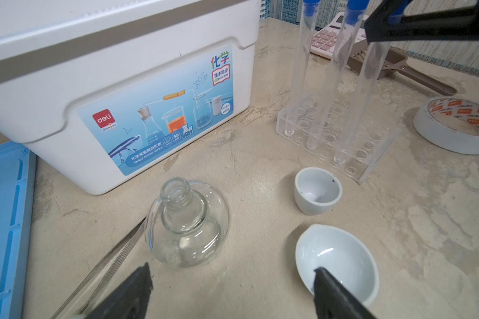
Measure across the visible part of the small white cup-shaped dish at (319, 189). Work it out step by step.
True size ≈ 4.6 cm
Edge pixels: (309, 167), (324, 211)
Apparent size = √((324 - 309)² + (211 - 167)²) = 46 px
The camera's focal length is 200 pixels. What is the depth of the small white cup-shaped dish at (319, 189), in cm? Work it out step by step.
Distance = focal length × true size / apparent size = 200 × 4.6 / 46 = 20.0 cm
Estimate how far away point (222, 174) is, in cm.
26.5
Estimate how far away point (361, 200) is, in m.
0.227
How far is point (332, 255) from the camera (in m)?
0.182
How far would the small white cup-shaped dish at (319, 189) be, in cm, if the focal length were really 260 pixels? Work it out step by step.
Distance = focal length × true size / apparent size = 260 × 4.6 / 46 = 26.0 cm
